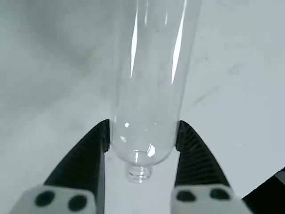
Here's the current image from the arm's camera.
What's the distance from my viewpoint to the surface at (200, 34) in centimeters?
About 17.6 centimeters
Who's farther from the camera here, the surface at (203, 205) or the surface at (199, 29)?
The surface at (199, 29)
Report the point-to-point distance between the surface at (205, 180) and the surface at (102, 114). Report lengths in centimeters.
About 10.5 centimeters
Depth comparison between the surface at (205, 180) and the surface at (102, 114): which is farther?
The surface at (102, 114)
